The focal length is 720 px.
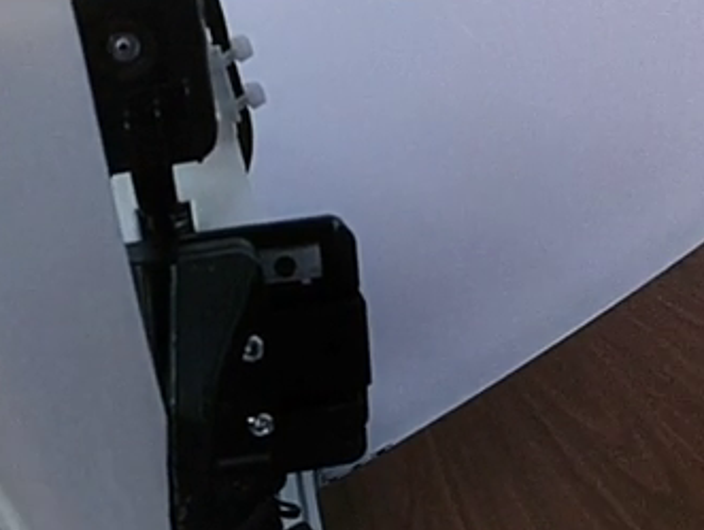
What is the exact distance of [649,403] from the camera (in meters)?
0.570

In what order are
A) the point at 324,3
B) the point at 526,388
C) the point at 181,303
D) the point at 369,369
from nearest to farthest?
the point at 181,303, the point at 369,369, the point at 324,3, the point at 526,388

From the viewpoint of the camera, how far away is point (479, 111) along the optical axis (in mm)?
686

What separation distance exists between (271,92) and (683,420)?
0.454 meters

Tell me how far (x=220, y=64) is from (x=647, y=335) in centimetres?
57.8

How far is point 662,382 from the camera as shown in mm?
579

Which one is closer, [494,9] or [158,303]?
[158,303]

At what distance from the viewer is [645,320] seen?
66.4 cm

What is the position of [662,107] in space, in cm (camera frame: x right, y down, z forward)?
(33.5, -17.1, 72.0)

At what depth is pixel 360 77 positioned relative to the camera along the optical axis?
0.659 m

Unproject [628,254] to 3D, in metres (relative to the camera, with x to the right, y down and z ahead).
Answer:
(0.303, -0.015, 0.755)

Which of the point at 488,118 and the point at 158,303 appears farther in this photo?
the point at 488,118

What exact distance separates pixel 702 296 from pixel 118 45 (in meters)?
0.632

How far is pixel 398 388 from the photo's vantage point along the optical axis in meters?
0.743

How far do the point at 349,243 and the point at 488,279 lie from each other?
555 millimetres

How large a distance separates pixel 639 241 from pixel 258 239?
65.7 cm

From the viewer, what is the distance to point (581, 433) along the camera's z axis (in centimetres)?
58.5

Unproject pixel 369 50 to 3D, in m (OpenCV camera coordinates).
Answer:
(0.019, -0.199, 0.653)

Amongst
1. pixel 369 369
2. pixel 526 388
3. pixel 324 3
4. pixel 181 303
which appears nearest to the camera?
pixel 181 303

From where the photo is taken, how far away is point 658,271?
0.767m

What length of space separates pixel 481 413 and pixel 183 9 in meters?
0.594

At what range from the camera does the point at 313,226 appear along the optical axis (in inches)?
7.68

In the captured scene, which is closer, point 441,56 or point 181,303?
point 181,303
